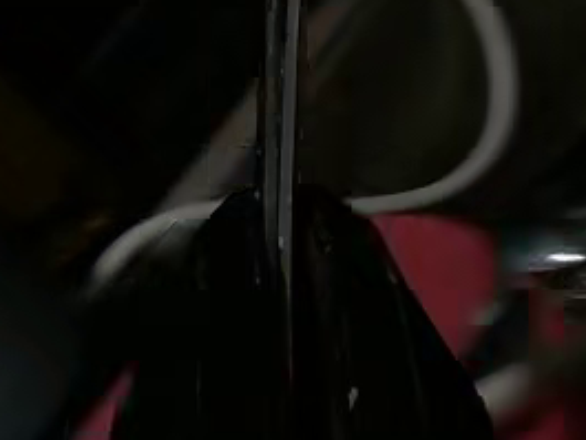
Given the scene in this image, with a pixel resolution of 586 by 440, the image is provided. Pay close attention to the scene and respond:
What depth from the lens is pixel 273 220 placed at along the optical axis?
0.092m

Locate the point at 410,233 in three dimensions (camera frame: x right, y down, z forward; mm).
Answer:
(29, 3, 231)

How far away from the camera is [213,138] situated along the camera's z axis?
51.2 cm

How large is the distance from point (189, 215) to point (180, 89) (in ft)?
0.426

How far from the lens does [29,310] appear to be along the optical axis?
398 millimetres

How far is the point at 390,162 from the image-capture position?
0.541 metres

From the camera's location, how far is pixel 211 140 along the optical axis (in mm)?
512

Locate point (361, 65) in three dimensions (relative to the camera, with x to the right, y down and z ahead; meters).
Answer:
(0.040, -0.092, 0.526)

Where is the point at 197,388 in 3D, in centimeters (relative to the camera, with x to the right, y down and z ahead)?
(-0.8, 1.4, 7.5)

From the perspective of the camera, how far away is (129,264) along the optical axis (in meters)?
0.458

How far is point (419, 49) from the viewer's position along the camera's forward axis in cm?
54.3

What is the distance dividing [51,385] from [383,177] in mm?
238

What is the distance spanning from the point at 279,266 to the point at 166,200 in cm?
41.9

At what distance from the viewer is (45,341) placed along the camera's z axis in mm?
398

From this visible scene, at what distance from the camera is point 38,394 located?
15.43 inches
